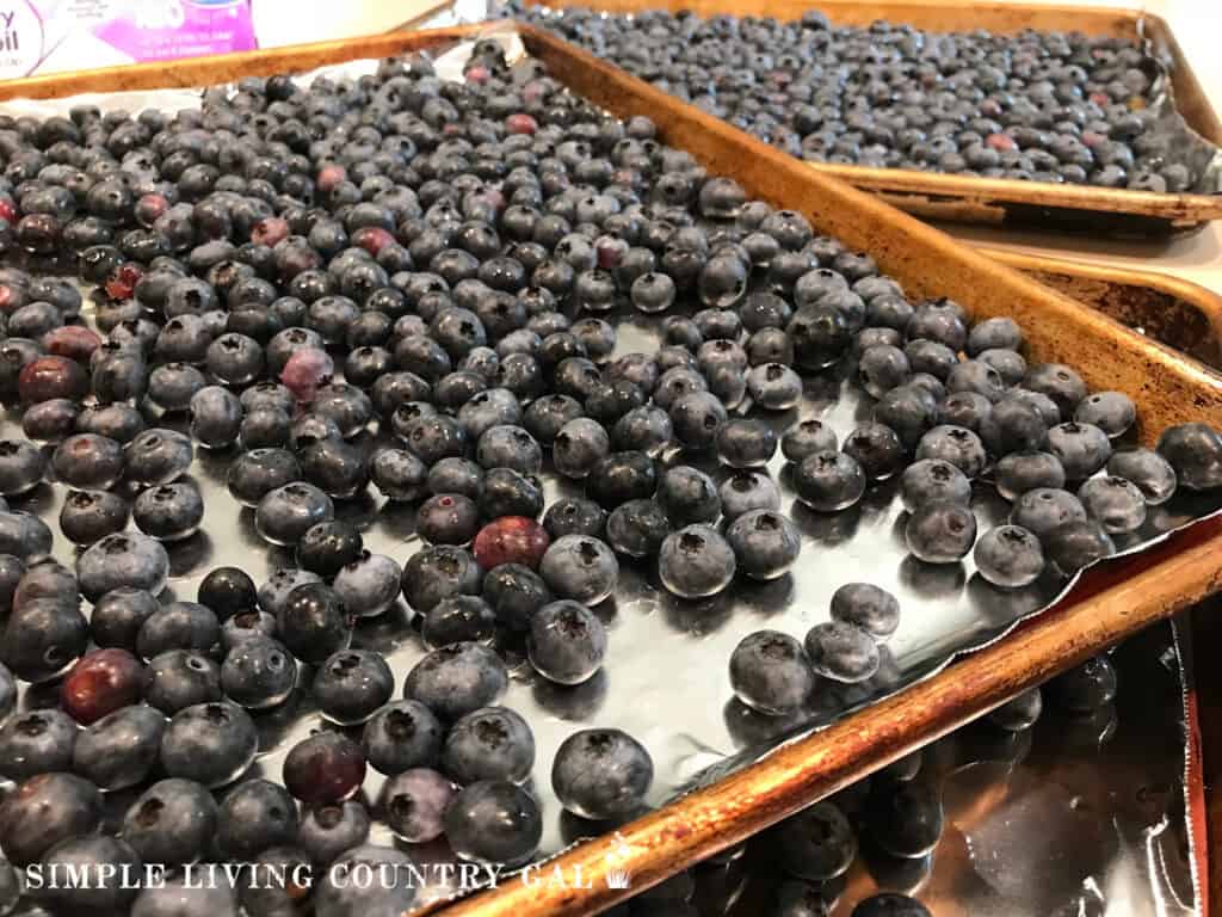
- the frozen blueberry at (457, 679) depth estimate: 21.1 cm
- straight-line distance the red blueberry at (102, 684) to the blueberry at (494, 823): 6.7 cm
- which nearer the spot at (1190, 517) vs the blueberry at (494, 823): the blueberry at (494, 823)
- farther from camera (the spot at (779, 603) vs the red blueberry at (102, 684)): the spot at (779, 603)
